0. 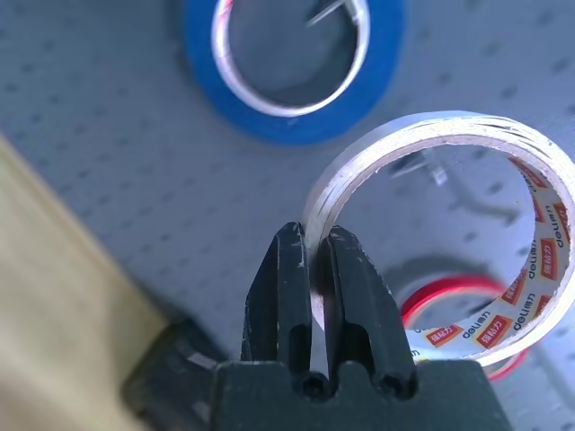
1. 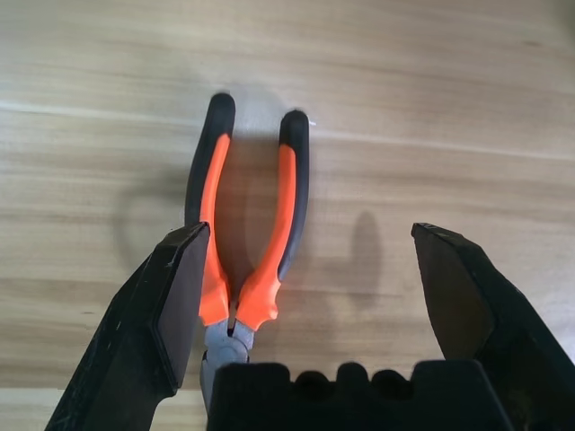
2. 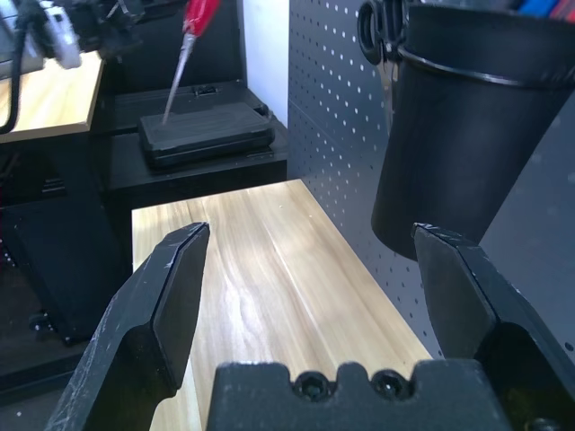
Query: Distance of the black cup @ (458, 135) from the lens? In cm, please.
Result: 15.0cm
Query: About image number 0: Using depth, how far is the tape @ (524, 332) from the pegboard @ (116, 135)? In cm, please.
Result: 24.9cm
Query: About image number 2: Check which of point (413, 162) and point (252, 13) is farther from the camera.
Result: point (252, 13)
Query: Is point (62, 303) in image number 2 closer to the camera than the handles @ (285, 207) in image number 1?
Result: no
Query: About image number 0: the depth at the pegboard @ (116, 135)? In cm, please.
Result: 23.9cm
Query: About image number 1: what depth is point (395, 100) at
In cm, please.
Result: 17.0cm
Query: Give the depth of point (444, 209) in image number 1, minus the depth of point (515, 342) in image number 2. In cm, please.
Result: 10.3cm
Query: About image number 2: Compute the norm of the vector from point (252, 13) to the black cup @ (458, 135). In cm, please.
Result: 113.8cm
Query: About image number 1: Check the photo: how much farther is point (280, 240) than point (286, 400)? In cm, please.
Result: 10.5cm
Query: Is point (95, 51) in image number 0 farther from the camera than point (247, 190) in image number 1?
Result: yes
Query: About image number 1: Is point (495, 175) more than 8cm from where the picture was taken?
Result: yes
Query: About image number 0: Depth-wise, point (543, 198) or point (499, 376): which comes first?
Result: point (543, 198)
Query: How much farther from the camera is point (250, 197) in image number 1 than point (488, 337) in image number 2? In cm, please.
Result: 9.3cm
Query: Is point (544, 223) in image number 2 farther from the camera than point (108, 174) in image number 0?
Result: no
